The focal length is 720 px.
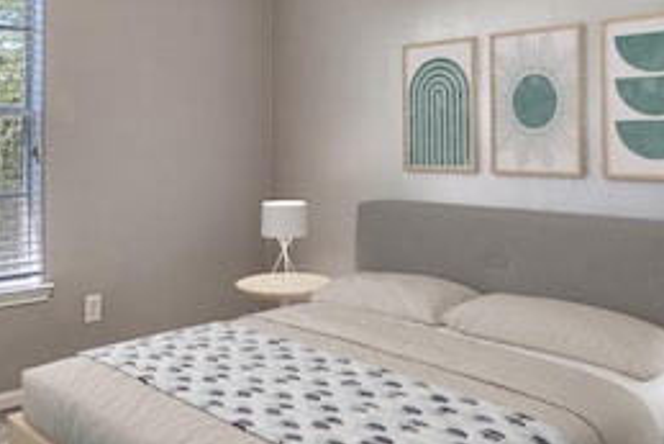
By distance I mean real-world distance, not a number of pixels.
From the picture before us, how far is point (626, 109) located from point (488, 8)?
82 centimetres

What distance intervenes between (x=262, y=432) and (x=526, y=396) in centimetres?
84

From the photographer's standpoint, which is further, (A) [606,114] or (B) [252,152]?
(B) [252,152]

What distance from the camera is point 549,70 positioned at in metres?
3.30

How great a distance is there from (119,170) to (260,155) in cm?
102

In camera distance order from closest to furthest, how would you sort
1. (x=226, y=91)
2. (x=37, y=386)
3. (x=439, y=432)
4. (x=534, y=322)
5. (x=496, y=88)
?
(x=439, y=432)
(x=37, y=386)
(x=534, y=322)
(x=496, y=88)
(x=226, y=91)

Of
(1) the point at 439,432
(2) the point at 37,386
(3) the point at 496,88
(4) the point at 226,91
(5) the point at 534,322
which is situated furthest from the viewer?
(4) the point at 226,91

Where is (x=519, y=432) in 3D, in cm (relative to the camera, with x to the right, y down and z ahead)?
(49, 54, 208)

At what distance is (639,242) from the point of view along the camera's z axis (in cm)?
299

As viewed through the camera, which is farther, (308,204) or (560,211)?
(308,204)

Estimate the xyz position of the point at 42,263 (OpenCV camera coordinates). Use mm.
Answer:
(-1502, 202, 3648)

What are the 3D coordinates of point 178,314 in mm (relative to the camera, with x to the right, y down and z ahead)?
(-919, 523, 4275)

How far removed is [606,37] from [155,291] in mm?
2675

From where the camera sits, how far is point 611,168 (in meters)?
3.18

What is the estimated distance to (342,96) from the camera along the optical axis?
166 inches

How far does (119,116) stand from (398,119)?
153cm

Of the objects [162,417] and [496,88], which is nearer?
[162,417]

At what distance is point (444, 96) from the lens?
3687mm

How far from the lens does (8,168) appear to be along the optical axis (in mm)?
3504

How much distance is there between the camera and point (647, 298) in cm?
298

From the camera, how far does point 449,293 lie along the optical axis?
10.9ft

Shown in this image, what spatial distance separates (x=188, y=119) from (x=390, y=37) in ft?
4.15

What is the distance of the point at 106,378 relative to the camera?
2413 millimetres
